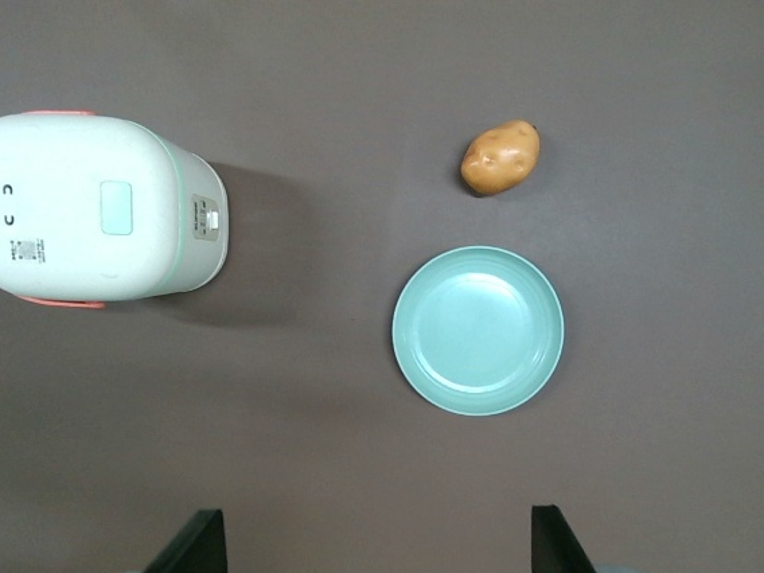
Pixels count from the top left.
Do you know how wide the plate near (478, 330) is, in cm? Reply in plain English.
Edge to edge, the plate near (478, 330) spans 20.1 centimetres.

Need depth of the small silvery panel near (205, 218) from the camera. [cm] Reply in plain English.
The distance from the camera to the small silvery panel near (205, 218) is 52.5 centimetres.

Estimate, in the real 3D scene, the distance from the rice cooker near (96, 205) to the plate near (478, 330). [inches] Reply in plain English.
The vector from the rice cooker near (96, 205) to the plate near (478, 330) has a length of 15.9 inches.

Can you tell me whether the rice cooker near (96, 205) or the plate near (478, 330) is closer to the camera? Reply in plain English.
Checking the rice cooker near (96, 205) against the plate near (478, 330), the one with less depth is the rice cooker.

